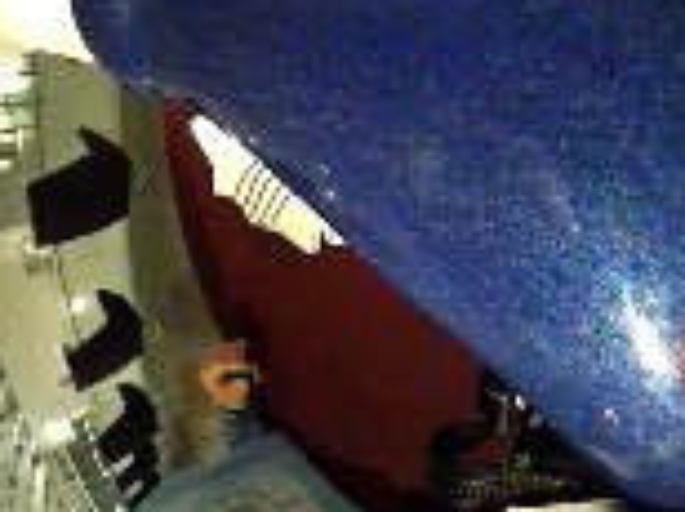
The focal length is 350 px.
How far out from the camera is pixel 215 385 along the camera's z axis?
388mm

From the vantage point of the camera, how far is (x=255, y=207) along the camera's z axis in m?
0.282

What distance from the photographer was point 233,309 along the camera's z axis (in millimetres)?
443

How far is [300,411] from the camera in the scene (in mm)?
401

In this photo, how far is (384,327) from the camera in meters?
0.277

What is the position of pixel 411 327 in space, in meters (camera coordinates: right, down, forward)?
(0.053, 0.053, 0.260)

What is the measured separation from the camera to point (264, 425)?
0.471 meters

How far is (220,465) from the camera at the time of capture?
42.6 centimetres

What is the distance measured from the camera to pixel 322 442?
390mm

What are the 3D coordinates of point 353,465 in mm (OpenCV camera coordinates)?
(22, 238, 359)

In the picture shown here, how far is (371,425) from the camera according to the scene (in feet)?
1.050
